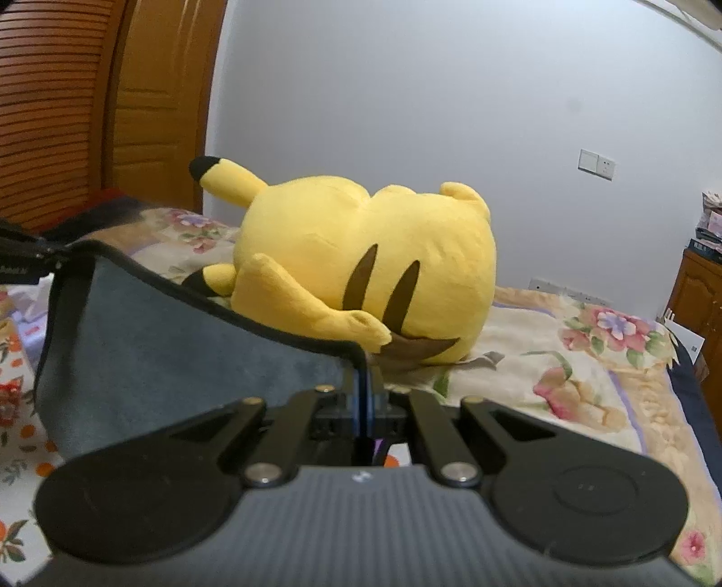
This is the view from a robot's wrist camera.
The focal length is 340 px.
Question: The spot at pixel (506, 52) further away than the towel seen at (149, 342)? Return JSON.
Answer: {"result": true}

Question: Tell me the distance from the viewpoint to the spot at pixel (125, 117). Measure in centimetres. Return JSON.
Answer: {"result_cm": 106.6}

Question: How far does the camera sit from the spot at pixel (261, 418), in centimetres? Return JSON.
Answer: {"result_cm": 8.2}

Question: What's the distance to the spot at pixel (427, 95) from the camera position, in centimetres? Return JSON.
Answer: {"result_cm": 123.3}

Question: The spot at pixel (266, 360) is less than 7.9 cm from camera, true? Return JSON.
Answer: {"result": false}

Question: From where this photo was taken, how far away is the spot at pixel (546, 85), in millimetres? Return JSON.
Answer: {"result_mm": 1040}

